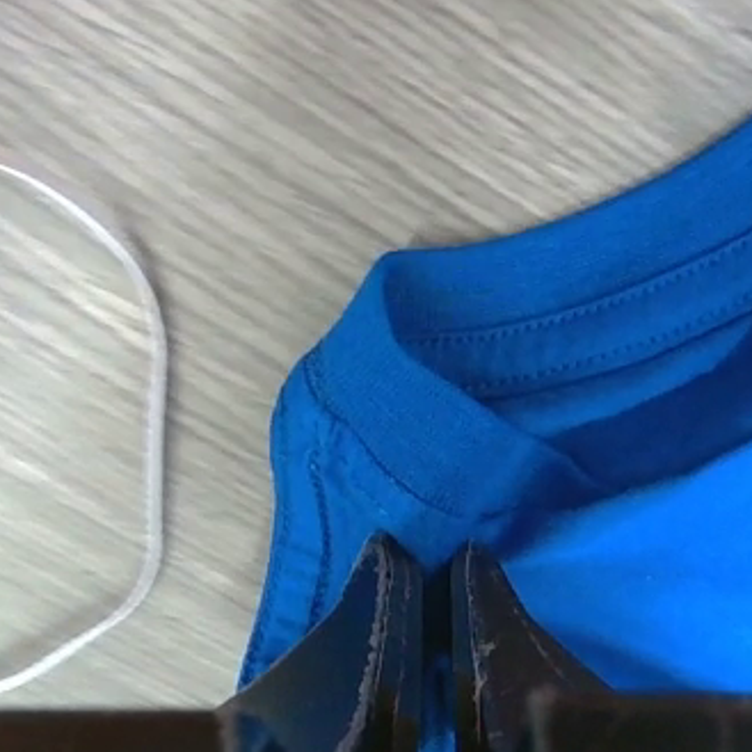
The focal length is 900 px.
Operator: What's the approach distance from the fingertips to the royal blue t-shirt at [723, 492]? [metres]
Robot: That'd be 0.008 metres.
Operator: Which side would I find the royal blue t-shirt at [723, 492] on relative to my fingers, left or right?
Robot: It's right for the royal blue t-shirt at [723, 492].
